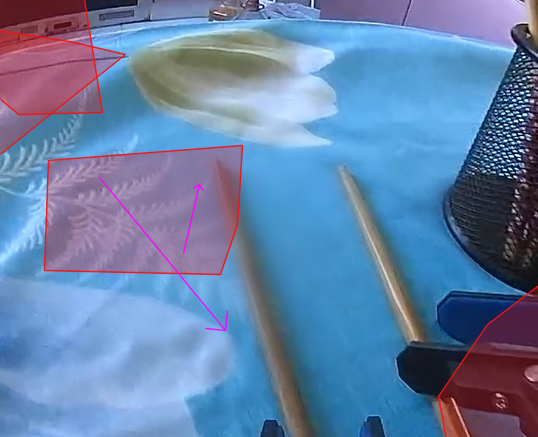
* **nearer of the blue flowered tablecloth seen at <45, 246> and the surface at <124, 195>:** blue flowered tablecloth seen at <45, 246>
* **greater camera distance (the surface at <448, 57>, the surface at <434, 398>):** surface at <448, 57>
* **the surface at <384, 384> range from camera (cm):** 14.9
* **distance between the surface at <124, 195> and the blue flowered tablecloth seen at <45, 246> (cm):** 4.2
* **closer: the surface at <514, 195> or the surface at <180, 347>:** surface at <180, 347>
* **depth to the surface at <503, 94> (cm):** 18.2
